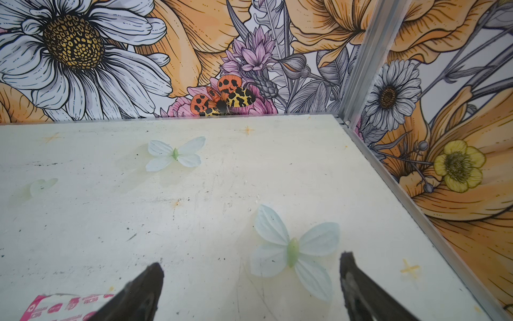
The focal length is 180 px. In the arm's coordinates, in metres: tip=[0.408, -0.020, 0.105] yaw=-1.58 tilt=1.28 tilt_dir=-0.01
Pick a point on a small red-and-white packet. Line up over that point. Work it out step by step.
Small red-and-white packet: pixel (57, 306)
Going straight down, the gripper lands at: (250, 312)
Gap right in the image: about -0.178 m
Gap up in the image: about 0.004 m
Image right, in the arm's axes = (cos(yaw), sin(yaw)) = (cos(-1.58), sin(-1.58)) = (-0.009, -1.000)
Image up, in the arm's axes = (-sin(yaw), cos(yaw)) = (1.000, -0.009)
Move = gap right * image right + gap up * image up = -0.178 * (-0.009, -1.000) + 0.004 * (1.000, -0.009) = (0.006, 0.178) m
Target = tip + move = (0.408, -0.020) + (0.006, 0.178) = (0.414, 0.158) m
Length of the move = sqrt(0.006^2 + 0.178^2) = 0.178 m
Already lined up (within 0.02 m)? 0.178 >= 0.02, so no
